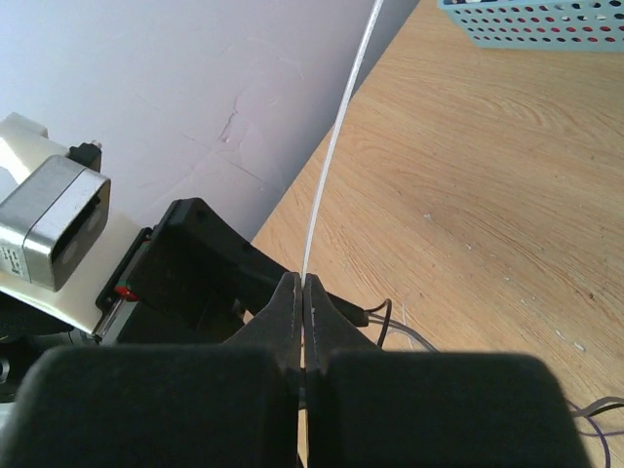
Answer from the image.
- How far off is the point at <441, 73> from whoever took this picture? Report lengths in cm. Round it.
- Looking through the camera, the point at <441, 73> is about 51 centimetres away.
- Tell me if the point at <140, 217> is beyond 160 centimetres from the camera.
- nope
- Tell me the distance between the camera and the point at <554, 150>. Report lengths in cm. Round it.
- The point at <554, 150> is at a depth of 36 centimetres.
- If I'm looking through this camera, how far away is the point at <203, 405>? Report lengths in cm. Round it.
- From the lens, the point at <203, 405> is about 3 centimetres away.
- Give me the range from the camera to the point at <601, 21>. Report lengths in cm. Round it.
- The camera depth at the point at <601, 21> is 32 centimetres.
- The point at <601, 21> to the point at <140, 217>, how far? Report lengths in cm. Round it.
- The 3D distance between the point at <601, 21> and the point at <140, 217> comes to 67 centimetres.
